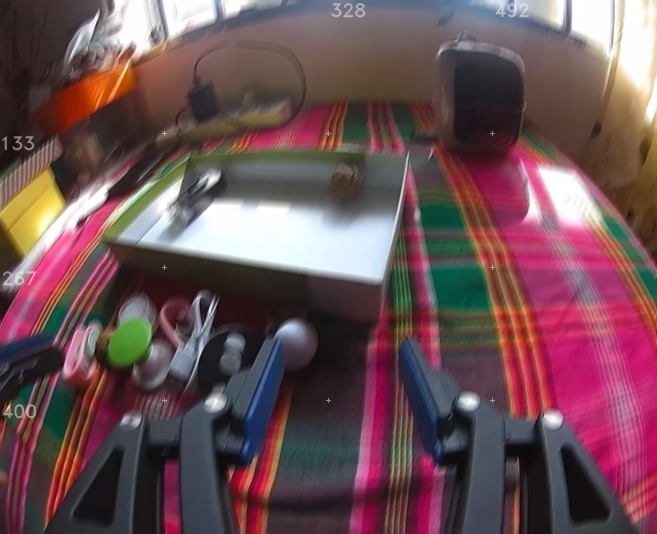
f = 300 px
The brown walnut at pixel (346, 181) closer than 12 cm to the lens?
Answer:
nope
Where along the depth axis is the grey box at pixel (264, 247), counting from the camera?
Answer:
around 22.1 cm
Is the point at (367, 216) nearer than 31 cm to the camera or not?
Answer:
yep
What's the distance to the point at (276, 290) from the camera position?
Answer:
around 17.1 cm
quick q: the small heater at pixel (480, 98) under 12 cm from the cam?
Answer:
nope
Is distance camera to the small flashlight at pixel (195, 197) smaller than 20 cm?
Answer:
nope
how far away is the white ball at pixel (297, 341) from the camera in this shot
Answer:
around 13.9 cm
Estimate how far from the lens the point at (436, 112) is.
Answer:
around 29.4 cm
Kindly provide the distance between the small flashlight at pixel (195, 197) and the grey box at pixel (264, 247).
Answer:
around 10.1 cm
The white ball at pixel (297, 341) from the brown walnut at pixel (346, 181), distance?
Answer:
around 14.7 cm
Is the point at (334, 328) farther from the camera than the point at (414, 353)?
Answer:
yep
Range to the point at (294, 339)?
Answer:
around 13.9 cm
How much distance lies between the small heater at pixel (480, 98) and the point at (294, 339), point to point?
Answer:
around 30.7 cm
